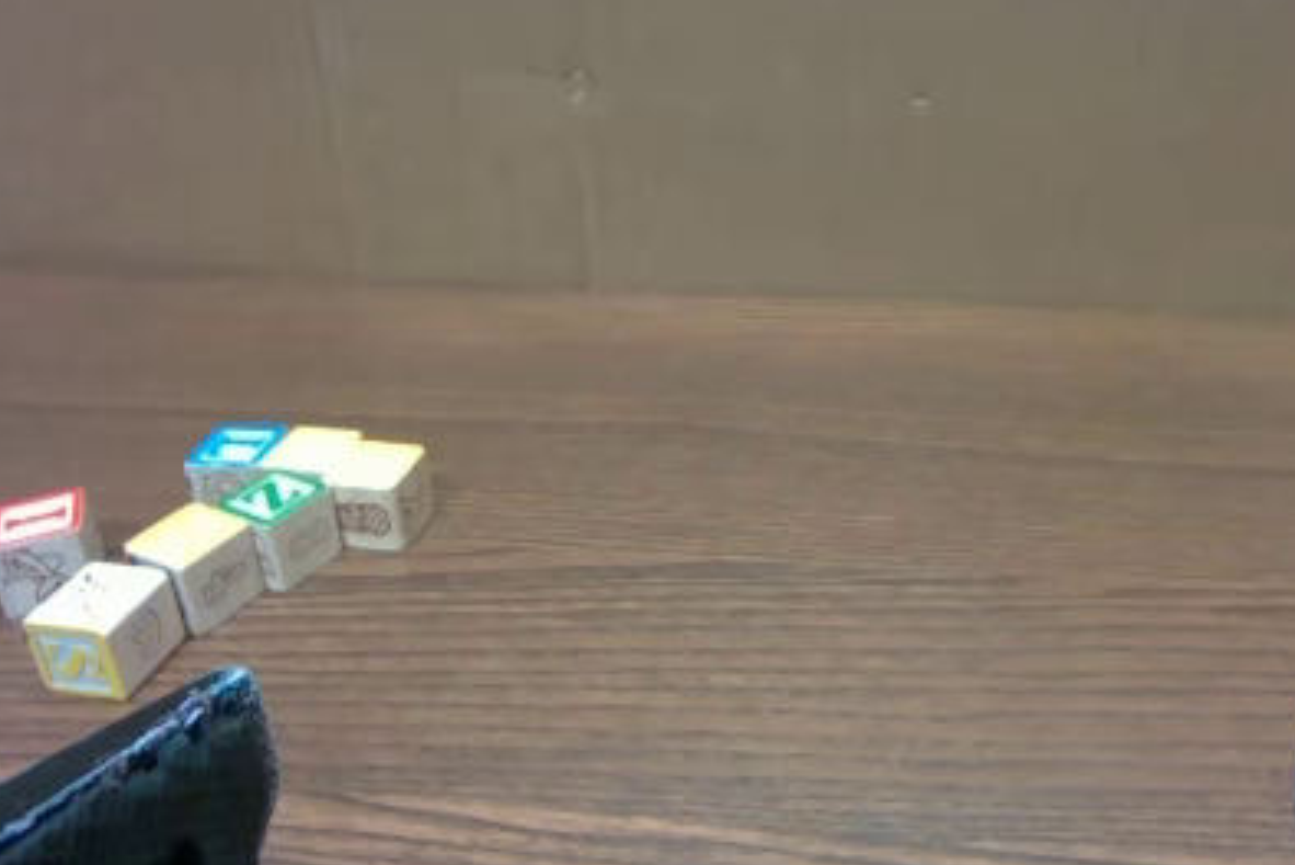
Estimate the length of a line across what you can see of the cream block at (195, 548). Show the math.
Actual size ≈ 4.2 cm
Edges: (168, 514), (242, 606)
Size in the image = √((242 - 168)² + (606 - 514)²) = 118 px
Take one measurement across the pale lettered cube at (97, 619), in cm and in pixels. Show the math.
Actual size ≈ 4.1 cm
Edges: (67, 582), (147, 678)
Size in the image = √((147 - 67)² + (678 - 582)²) = 125 px
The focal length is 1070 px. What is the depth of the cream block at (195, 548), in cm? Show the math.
Depth = focal length · actual size / size in the image = 1070 · 4.2 / 118 = 38.1 cm
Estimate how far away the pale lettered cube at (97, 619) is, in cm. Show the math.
Depth = focal length · actual size / size in the image = 1070 · 4.1 / 125 = 35.1 cm
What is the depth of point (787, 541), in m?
0.419
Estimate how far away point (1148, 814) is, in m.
0.303
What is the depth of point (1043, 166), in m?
0.588
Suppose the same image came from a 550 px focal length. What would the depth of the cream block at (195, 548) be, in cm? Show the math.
Depth = focal length · actual size / size in the image = 550 · 4.2 / 118 = 19.6 cm
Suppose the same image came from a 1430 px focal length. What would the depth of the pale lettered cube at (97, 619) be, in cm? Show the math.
Depth = focal length · actual size / size in the image = 1430 · 4.1 / 125 = 46.9 cm
